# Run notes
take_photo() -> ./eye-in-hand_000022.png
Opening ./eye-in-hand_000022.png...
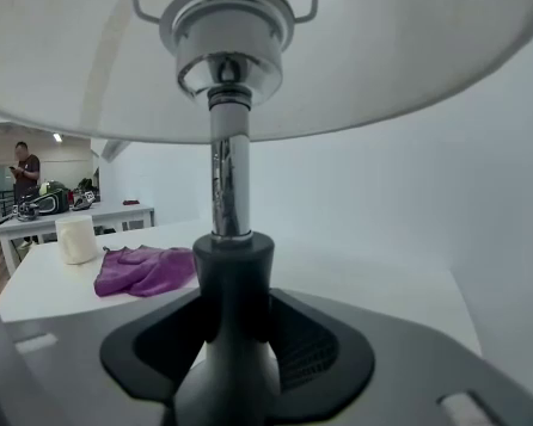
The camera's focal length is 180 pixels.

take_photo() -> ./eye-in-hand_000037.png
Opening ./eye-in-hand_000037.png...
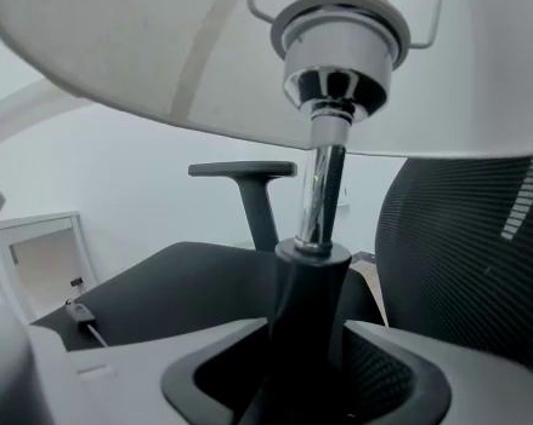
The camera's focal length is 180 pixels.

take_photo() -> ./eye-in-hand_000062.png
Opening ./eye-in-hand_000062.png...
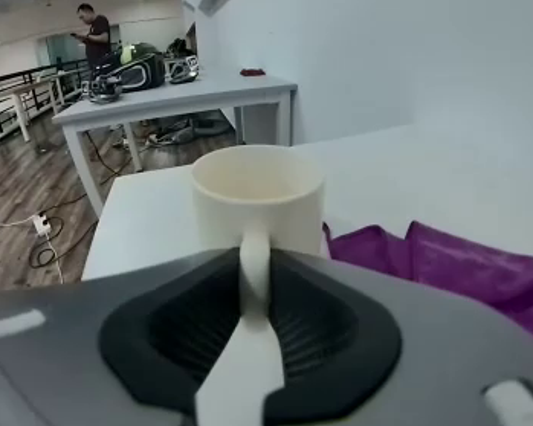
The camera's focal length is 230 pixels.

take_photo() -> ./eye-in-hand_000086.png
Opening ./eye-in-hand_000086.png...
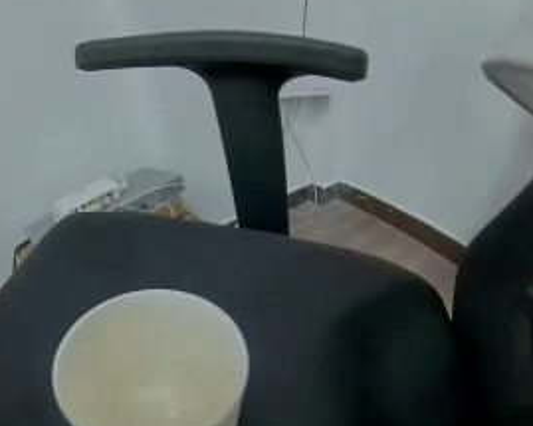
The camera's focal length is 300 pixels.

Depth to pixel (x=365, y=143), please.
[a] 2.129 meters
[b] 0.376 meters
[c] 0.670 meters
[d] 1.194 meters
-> d
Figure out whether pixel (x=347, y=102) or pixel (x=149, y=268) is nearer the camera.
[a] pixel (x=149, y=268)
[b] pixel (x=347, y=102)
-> a
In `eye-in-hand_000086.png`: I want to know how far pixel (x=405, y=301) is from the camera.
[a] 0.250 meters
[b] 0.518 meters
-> a
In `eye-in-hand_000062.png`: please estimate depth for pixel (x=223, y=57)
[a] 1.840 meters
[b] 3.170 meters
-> a
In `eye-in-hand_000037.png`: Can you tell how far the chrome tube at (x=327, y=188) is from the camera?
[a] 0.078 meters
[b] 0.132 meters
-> a
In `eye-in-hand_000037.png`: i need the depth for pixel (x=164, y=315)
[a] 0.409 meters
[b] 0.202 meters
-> b
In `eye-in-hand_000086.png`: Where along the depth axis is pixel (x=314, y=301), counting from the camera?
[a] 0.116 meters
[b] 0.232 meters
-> b
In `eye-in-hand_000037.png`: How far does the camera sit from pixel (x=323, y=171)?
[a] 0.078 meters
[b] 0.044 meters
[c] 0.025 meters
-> a
